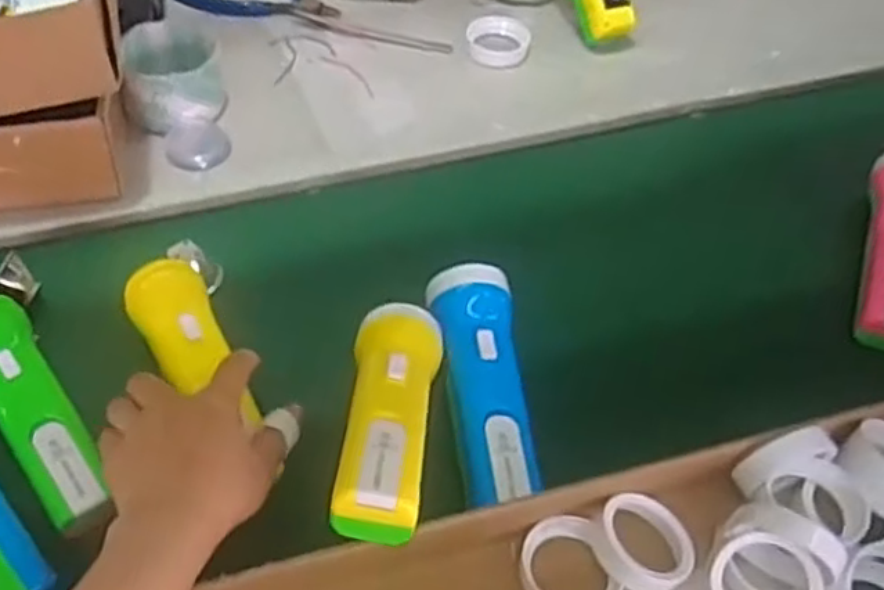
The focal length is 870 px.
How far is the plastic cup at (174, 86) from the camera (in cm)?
69.7
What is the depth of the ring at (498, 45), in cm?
75.3
